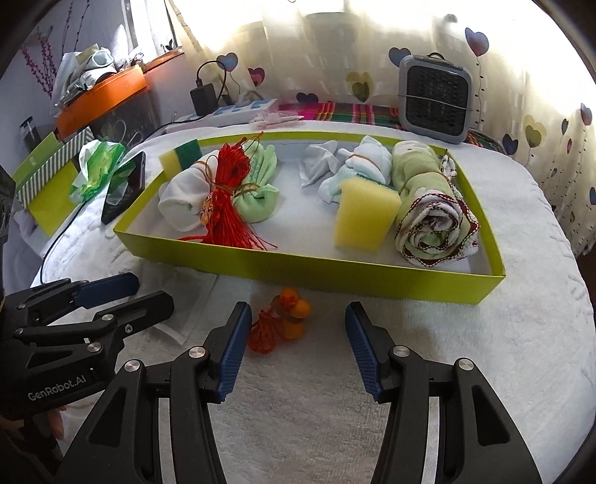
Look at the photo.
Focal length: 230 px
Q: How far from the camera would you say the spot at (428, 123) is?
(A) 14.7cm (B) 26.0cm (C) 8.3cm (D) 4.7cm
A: (B)
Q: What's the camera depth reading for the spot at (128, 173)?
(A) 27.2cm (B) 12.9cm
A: (A)
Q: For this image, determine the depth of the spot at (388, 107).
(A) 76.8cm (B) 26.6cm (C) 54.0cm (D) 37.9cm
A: (D)
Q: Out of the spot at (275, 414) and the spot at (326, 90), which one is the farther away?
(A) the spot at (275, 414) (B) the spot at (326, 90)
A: (B)
